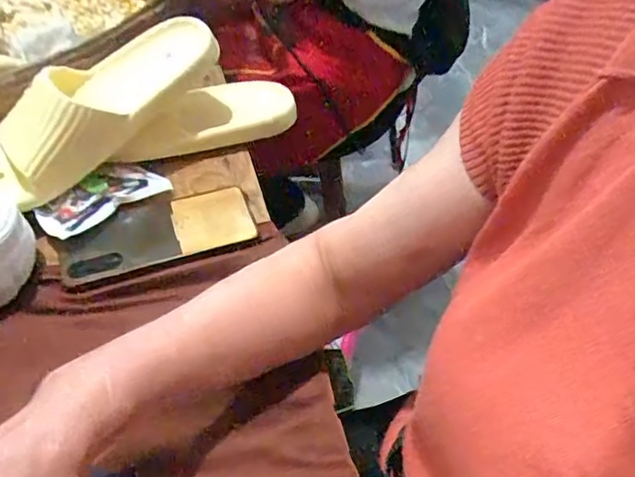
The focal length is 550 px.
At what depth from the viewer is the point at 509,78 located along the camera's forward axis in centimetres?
26.2

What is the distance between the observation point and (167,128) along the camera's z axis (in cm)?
51.8

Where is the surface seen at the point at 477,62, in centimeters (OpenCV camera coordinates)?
(24.4, -26.8, 84.3)

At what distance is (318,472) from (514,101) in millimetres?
257

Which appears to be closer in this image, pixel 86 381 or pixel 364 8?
pixel 86 381

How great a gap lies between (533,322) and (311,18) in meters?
0.51

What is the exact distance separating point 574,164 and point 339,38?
50.8 centimetres

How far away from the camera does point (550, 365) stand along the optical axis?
0.734 ft

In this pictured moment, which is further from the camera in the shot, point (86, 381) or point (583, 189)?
point (86, 381)

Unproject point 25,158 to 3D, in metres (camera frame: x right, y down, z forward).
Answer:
(-0.266, -0.073, 0.503)

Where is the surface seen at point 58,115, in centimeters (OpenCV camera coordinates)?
(-21.0, -10.0, 44.7)

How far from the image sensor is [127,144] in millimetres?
497

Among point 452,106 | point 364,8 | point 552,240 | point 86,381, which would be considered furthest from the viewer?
point 452,106

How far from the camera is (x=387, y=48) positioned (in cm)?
75.3

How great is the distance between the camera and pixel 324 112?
781 mm

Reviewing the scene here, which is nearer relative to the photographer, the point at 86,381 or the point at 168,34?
the point at 86,381

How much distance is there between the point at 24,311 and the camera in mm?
433

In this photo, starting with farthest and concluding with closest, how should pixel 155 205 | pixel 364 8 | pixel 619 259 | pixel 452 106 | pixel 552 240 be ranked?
pixel 452 106 → pixel 364 8 → pixel 155 205 → pixel 552 240 → pixel 619 259

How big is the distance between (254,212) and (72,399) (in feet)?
0.85

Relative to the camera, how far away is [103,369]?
0.29m

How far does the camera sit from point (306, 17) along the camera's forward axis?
64.2cm

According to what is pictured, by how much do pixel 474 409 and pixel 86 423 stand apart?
0.602 ft

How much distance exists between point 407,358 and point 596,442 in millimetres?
940
